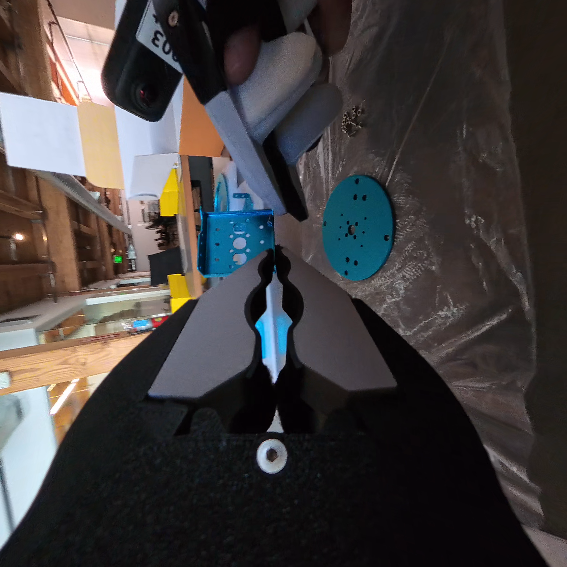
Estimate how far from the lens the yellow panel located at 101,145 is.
That's 105.3 cm.
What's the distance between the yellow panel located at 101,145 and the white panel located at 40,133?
Looks like 18.8 cm.
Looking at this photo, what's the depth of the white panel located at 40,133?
Roughly 93.2 cm from the viewpoint.
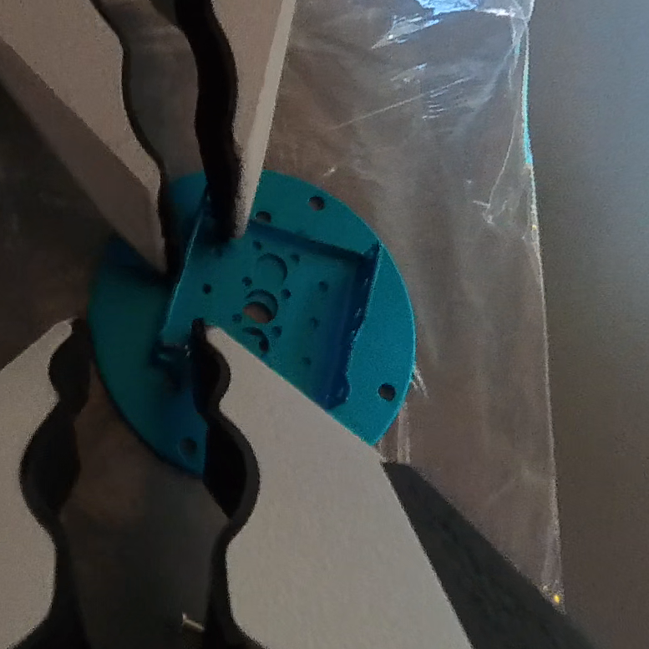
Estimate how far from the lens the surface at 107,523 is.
That's 13.5 cm.
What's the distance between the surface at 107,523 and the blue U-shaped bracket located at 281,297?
Looks like 6.8 cm.
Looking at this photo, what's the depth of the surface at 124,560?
Roughly 13.4 cm from the viewpoint.
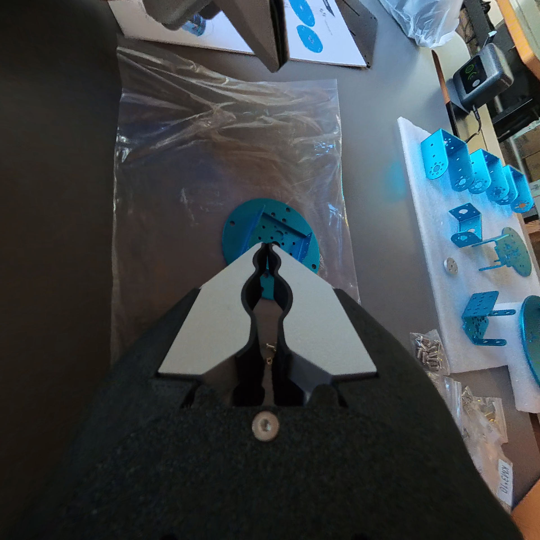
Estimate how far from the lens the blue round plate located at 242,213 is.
That's 16.7 cm.
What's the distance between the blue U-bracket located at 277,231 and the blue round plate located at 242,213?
Looks like 3.0 cm.
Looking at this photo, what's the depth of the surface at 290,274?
Roughly 10.5 cm from the viewpoint.
